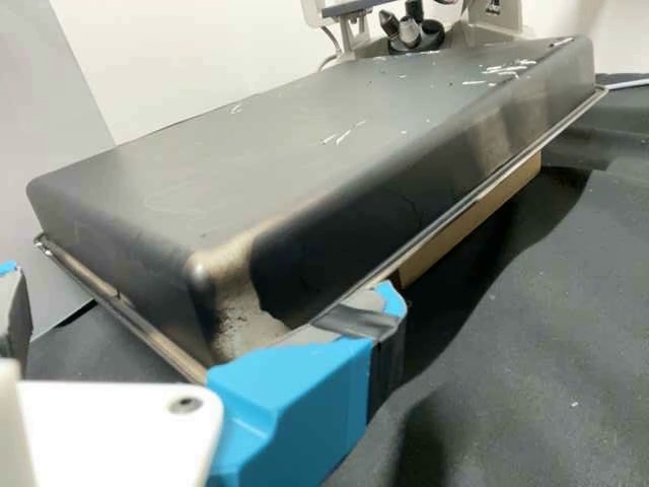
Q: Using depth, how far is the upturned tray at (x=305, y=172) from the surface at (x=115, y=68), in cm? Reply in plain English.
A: approx 100.5 cm
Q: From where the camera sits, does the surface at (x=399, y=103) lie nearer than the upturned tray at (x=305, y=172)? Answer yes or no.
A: No.
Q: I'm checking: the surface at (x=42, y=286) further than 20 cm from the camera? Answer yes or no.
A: Yes.
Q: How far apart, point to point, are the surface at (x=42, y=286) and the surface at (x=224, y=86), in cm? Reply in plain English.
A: roughly 96.6 cm
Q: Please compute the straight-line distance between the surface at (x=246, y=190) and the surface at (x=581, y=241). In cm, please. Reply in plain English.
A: Approximately 22.5 cm.
